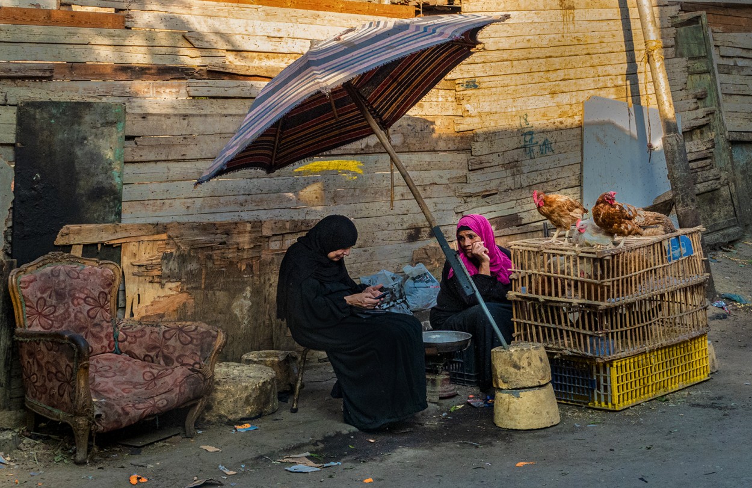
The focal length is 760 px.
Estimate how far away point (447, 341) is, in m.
5.490
